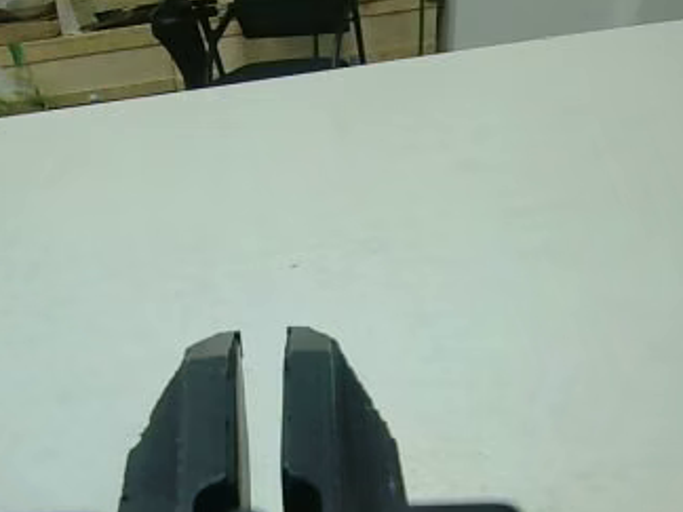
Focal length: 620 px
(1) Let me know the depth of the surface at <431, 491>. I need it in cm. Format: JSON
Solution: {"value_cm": 16.2}
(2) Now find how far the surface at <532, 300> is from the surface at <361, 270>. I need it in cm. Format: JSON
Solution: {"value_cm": 7.1}
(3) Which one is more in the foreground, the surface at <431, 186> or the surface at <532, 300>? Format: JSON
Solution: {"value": "surface at <532, 300>"}
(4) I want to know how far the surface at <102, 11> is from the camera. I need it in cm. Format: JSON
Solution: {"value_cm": 271.8}
